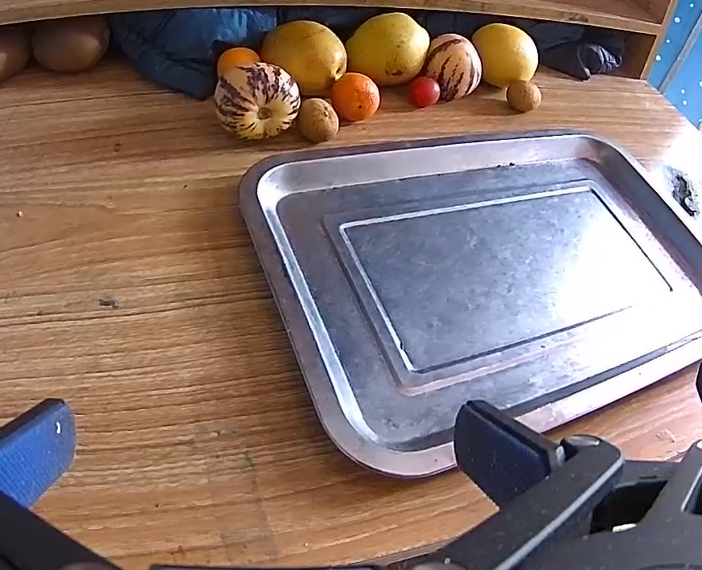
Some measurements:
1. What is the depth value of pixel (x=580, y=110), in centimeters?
48.0 centimeters.
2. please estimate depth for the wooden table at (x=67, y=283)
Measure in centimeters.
27.2 centimeters.
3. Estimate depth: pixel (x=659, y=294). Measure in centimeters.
34.3 centimeters.
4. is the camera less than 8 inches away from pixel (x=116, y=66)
No.
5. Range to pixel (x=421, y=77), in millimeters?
425 millimeters.
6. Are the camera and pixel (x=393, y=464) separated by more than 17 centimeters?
Yes.
